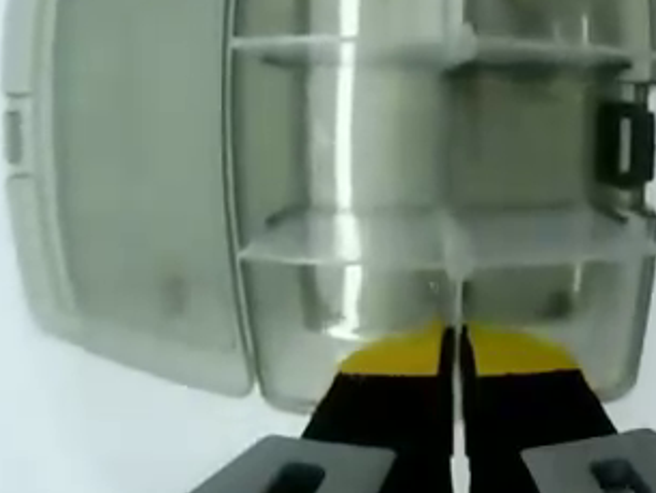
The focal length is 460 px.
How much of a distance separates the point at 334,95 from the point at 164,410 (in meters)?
0.175

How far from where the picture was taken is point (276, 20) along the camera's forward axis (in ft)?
0.428

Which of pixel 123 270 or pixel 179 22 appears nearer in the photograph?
pixel 179 22

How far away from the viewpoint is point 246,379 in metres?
0.151

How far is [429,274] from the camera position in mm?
165

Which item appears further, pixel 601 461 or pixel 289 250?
pixel 289 250

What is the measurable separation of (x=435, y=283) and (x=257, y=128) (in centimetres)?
8.4

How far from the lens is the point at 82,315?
0.179 metres

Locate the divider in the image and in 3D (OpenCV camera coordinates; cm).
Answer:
(452, 91), at (4.2, -5.2, 14.4)

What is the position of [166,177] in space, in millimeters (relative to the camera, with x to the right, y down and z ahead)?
(-59, -21, 157)

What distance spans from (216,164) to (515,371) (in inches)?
4.37

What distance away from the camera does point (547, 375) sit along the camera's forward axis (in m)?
0.082

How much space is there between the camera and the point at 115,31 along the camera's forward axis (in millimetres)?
148

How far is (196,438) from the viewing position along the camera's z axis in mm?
217

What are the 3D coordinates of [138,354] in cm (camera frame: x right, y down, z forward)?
(-7.6, 4.5, 16.7)

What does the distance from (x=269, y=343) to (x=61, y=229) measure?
108 millimetres

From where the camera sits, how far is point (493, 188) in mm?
152
